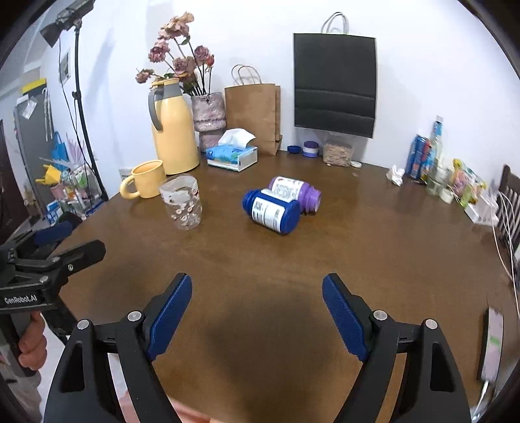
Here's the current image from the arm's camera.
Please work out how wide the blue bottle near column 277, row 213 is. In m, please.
0.057 m
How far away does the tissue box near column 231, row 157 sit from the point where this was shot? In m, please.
0.557 m
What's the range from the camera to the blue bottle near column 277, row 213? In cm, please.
32.2 cm
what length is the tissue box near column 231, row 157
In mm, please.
162 mm
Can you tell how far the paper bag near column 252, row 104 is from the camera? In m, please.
0.624 m
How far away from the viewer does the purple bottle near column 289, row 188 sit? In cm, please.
37.4 cm
